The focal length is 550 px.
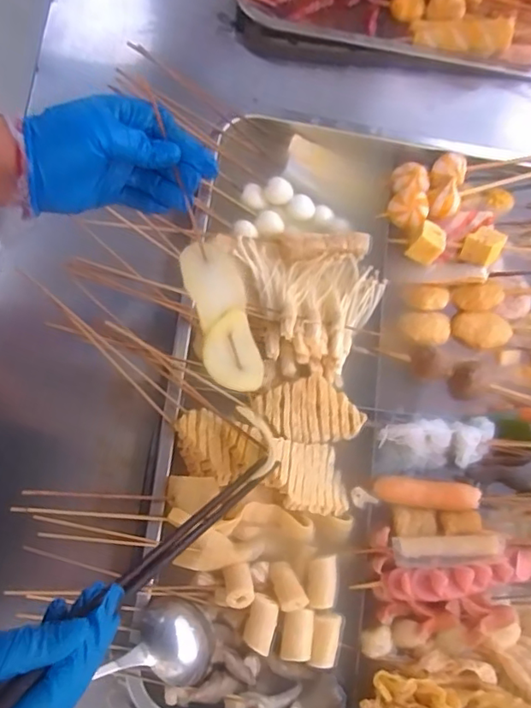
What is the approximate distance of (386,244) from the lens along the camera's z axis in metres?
0.60

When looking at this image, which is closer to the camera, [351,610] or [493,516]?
[351,610]

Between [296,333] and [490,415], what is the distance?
19.9 centimetres

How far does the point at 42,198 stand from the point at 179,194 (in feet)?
0.33

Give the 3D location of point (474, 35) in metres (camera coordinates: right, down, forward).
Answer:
(0.207, -0.315, 0.681)

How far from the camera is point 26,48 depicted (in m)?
1.09

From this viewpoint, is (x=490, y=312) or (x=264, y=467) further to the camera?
(x=490, y=312)

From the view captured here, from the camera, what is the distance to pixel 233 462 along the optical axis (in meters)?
0.48

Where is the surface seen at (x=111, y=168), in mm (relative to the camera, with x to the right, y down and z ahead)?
(-116, -127, 421)

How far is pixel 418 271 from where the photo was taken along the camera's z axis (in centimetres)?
60.5

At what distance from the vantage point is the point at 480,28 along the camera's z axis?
679 millimetres

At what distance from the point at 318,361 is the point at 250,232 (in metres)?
0.14

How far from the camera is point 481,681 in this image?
0.43 m

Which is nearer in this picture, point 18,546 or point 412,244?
point 18,546

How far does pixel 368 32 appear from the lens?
26.34 inches

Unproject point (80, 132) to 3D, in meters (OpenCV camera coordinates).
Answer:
(-0.128, -0.141, 0.390)

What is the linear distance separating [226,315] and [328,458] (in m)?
0.17

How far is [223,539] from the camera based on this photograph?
448 millimetres

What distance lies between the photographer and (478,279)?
590 mm

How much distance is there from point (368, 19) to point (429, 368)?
389 millimetres

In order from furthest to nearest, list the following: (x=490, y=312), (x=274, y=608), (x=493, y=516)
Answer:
1. (x=490, y=312)
2. (x=493, y=516)
3. (x=274, y=608)

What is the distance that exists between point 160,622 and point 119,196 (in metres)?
0.34

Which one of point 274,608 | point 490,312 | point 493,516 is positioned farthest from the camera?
point 490,312
